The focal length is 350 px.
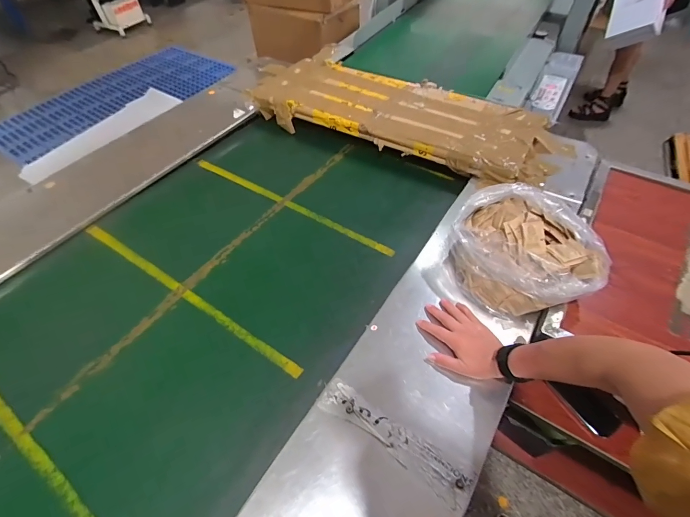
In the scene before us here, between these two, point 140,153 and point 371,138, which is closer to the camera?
point 371,138

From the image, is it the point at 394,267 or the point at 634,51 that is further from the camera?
the point at 634,51

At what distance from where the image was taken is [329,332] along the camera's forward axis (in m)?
0.72

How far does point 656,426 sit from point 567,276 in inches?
14.94

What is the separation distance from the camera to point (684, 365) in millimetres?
338

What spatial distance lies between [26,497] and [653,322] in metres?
1.12

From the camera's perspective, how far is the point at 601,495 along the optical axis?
1034mm

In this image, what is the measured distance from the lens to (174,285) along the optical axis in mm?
788

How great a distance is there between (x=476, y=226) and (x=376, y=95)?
2.204ft

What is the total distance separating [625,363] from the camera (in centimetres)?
36.9

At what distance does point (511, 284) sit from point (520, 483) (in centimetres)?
92.0

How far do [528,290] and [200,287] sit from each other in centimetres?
67.8

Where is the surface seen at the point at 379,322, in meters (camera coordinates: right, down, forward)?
(0.069, 0.129, 0.694)

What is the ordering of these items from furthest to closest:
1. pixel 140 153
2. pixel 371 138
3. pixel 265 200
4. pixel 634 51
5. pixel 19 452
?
pixel 634 51 > pixel 140 153 > pixel 371 138 > pixel 265 200 > pixel 19 452

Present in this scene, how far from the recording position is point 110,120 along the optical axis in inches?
56.63

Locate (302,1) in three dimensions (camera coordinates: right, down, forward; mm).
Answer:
(-248, -1487, 2004)

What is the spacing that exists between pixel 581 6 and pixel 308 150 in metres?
1.25

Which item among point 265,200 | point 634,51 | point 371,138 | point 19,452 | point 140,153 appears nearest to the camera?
point 19,452

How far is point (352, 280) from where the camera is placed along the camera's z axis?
0.81 m

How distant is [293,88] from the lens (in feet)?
3.96

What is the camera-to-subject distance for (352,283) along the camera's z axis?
807 mm

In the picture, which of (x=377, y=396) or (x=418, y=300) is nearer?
(x=377, y=396)

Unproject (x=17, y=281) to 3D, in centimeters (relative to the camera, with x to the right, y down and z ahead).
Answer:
(-78.8, 5.5, 83.2)
